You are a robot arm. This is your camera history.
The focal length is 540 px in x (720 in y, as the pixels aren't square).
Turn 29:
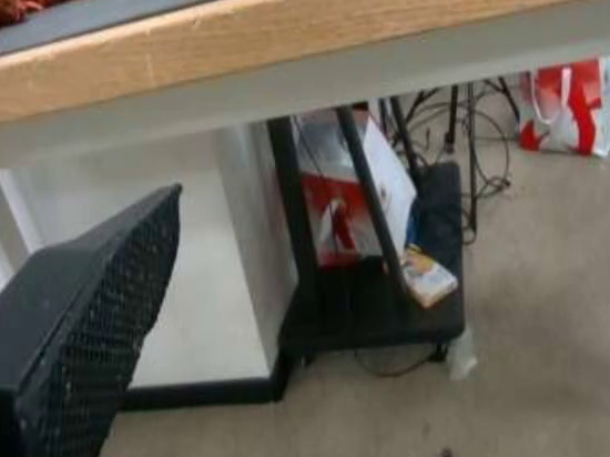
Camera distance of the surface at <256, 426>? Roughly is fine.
About 47 inches from the camera.
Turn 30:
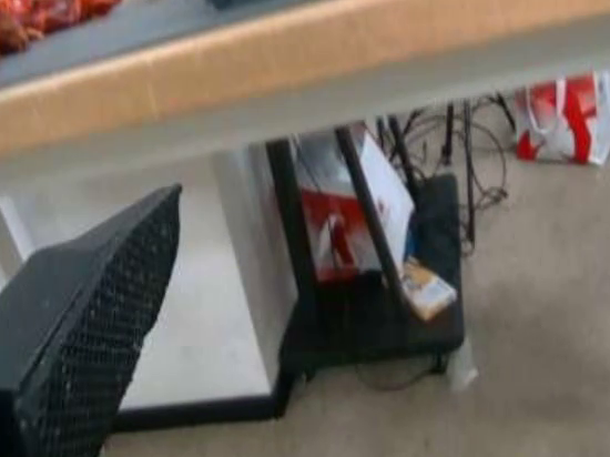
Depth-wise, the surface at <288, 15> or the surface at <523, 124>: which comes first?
I'd say the surface at <288, 15>.
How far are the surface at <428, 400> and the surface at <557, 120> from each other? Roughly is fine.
About 36 inches.
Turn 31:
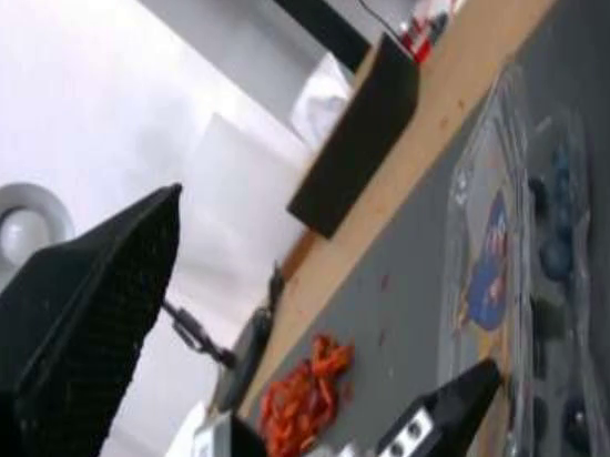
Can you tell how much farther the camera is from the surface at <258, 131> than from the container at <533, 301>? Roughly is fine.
The surface at <258, 131> is 23 inches farther back.
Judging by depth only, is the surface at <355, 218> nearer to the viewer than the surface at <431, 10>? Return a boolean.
True
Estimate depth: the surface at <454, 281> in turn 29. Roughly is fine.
Estimated at 48 inches.
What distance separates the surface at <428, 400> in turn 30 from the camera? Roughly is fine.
The camera is 45 inches from the surface at <428, 400> in turn 30.
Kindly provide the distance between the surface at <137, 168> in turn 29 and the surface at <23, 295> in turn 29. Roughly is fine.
Straight line: 42 inches.
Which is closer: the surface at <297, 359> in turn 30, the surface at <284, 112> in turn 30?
Should be the surface at <284, 112> in turn 30.
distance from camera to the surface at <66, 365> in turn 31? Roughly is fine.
The camera is 3 inches from the surface at <66, 365> in turn 31.
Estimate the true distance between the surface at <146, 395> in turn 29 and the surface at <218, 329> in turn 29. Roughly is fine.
I get 10 inches.
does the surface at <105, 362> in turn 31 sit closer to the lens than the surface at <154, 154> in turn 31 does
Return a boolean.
True
